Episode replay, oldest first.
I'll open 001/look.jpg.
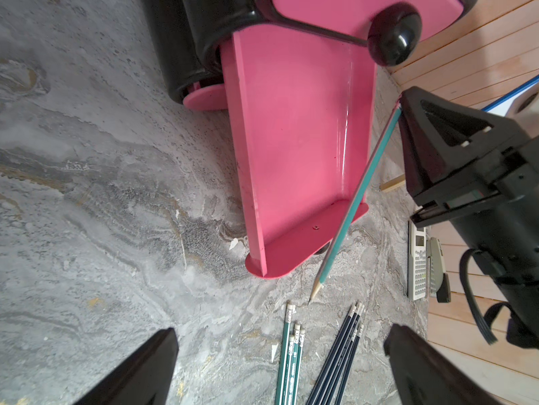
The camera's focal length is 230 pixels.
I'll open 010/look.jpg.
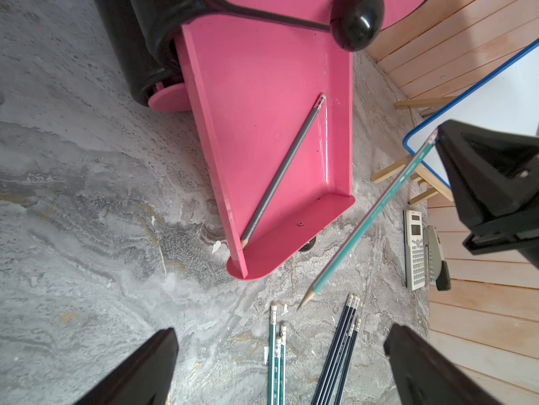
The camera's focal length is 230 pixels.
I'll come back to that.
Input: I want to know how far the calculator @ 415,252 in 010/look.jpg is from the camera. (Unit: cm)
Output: Approx. 49.5 cm.
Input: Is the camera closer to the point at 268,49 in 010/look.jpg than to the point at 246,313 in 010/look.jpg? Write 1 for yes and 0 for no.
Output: 1
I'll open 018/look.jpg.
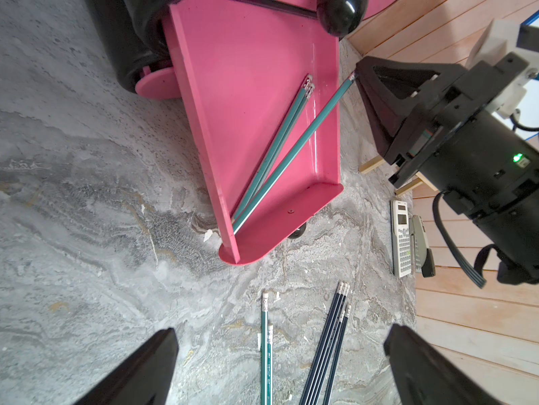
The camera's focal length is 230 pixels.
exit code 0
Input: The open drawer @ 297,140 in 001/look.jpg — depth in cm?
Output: Approx. 21.8 cm.
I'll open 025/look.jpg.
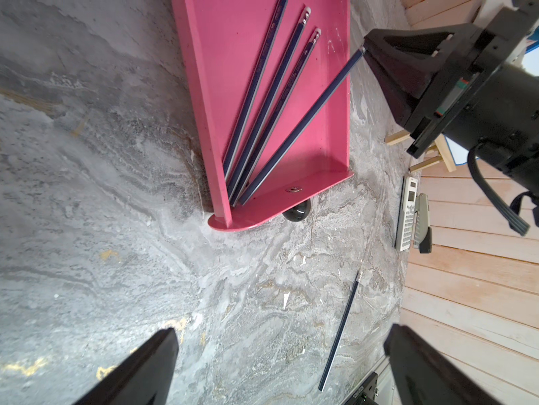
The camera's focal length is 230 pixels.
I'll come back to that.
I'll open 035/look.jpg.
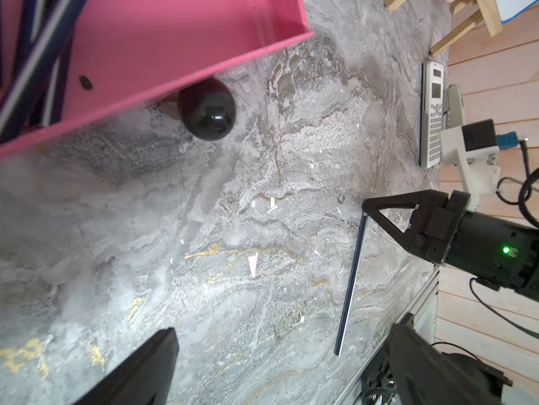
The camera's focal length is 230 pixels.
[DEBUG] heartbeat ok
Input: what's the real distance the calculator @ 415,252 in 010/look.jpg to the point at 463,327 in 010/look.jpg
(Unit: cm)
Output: Approx. 26.0 cm.
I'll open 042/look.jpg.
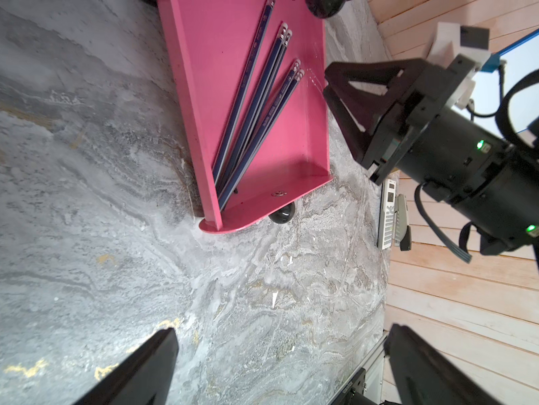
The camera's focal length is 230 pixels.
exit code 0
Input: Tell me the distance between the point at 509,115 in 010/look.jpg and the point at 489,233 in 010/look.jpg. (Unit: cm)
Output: Approx. 28.0 cm.
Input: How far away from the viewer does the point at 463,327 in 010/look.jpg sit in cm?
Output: Approx. 54.8 cm.
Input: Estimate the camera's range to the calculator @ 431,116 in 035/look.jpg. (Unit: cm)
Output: Approx. 38.6 cm.
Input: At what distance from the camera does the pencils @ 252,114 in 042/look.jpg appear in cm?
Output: Approx. 21.4 cm.
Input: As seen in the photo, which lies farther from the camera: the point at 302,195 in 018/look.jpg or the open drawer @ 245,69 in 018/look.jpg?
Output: The point at 302,195 in 018/look.jpg.
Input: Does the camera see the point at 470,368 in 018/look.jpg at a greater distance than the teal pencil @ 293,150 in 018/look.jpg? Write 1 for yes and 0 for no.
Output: 1
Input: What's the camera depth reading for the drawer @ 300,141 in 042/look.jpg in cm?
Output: Approx. 27.4 cm.
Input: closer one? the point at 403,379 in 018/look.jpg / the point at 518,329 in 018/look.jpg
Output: The point at 403,379 in 018/look.jpg.
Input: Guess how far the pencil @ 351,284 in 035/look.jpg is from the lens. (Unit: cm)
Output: Approx. 28.4 cm.
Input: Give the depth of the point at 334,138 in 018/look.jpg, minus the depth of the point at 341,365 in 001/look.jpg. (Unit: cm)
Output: -6.8 cm.
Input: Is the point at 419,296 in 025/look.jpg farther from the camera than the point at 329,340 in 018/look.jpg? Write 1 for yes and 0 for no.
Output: 1
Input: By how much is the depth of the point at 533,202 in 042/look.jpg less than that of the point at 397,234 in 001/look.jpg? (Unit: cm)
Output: 33.5 cm.
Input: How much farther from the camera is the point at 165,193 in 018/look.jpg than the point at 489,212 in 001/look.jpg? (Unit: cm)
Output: 7.6 cm.
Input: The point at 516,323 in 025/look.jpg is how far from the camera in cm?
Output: Approx. 50.3 cm.
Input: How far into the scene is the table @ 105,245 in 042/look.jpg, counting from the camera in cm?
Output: Approx. 15.1 cm.
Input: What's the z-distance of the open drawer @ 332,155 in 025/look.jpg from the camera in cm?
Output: Approx. 26.2 cm.
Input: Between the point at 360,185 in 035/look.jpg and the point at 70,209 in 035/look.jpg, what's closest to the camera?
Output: The point at 70,209 in 035/look.jpg.
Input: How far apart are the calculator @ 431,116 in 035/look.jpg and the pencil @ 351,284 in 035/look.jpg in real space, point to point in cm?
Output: Approx. 31.9 cm.
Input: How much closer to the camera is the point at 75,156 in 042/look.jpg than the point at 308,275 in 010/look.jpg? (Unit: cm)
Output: 16.4 cm.
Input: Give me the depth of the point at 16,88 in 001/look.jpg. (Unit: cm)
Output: Approx. 14.9 cm.
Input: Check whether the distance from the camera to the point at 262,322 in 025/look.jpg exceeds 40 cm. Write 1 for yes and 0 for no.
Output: 0
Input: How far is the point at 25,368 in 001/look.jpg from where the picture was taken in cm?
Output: Approx. 14.4 cm.
